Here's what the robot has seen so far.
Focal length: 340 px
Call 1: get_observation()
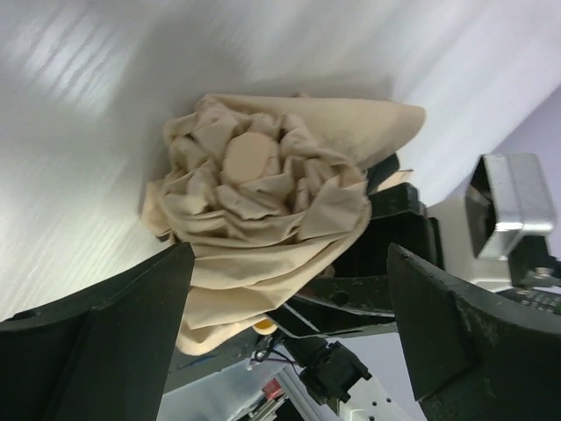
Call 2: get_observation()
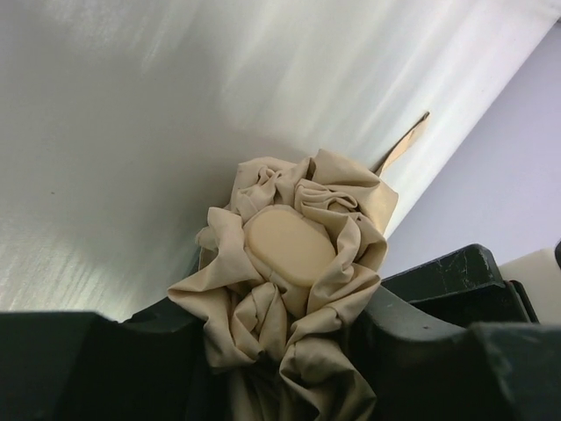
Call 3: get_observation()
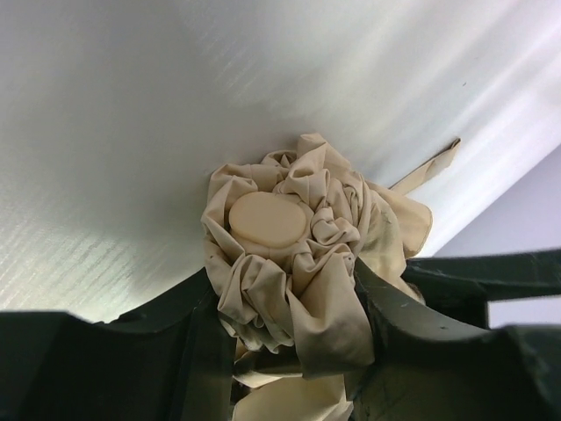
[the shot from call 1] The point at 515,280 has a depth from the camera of 0.16 m.
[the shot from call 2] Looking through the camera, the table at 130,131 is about 0.09 m away.
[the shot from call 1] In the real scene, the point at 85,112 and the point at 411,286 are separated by 0.13 m, point to point.
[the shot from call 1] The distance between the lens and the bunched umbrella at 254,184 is 0.15 m.
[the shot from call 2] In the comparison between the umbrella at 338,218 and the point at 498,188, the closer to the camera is the umbrella at 338,218.
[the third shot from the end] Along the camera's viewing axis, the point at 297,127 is 0.17 m out.
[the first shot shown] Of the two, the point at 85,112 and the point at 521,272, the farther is the point at 521,272.
